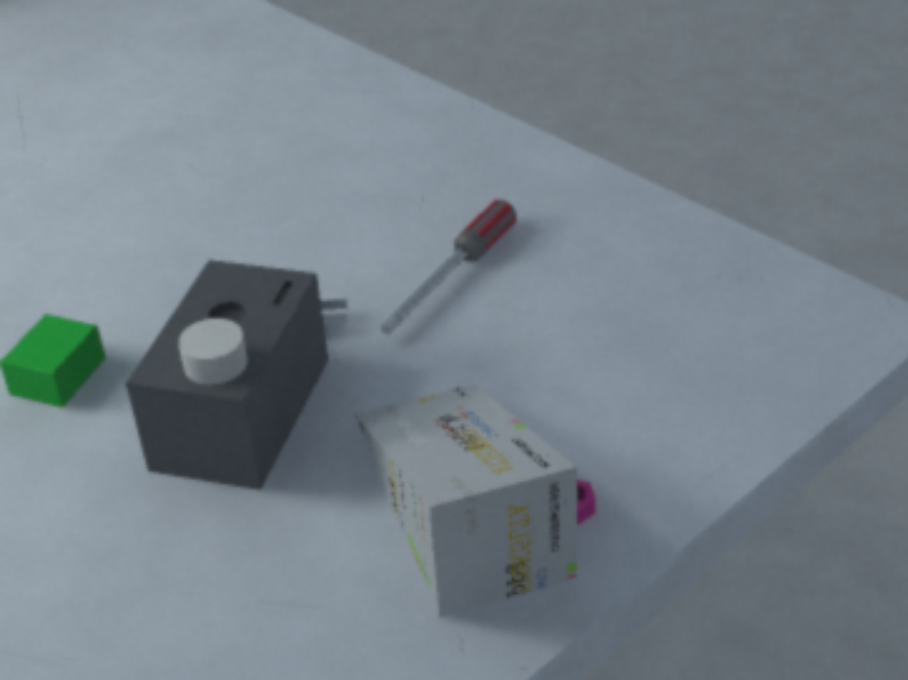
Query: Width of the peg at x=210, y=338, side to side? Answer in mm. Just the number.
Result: 30
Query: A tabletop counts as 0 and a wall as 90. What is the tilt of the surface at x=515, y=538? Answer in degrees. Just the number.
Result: 90
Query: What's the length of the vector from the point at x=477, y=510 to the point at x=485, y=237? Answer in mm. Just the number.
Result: 267
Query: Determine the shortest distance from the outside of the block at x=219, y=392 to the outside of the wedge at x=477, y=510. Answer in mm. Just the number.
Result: 28
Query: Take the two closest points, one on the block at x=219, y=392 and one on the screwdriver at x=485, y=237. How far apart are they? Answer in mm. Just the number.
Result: 31
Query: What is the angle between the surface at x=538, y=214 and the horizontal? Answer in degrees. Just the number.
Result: 0
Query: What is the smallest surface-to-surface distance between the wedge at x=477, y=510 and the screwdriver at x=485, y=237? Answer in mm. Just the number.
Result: 47
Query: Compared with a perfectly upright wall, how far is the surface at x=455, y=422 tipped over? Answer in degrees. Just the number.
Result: 64
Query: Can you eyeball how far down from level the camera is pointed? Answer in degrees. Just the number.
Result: 39
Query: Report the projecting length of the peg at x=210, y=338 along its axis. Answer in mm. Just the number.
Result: 16
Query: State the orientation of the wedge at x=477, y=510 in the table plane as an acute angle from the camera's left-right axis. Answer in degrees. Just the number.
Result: 72
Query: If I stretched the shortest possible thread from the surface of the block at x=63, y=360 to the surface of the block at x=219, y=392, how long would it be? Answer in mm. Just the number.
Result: 61
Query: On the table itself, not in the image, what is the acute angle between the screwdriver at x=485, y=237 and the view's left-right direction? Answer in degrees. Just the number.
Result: 58
